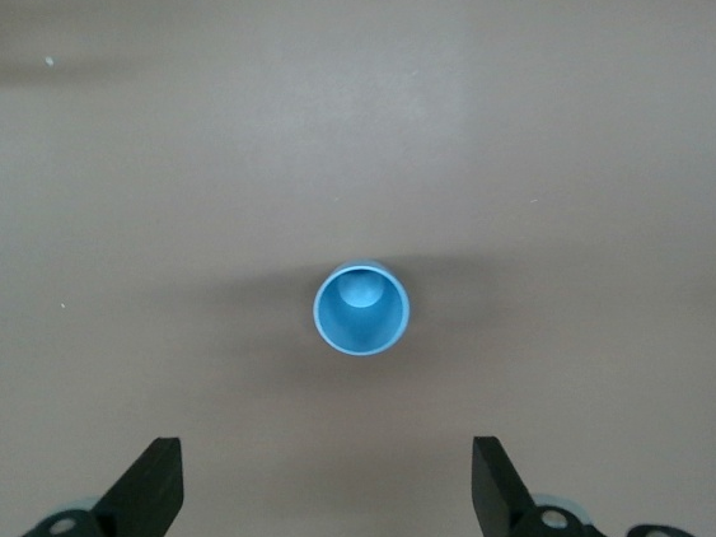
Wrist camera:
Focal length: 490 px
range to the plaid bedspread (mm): no plaid bedspread in this image
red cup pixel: red cup not visible
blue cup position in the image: (361, 312)
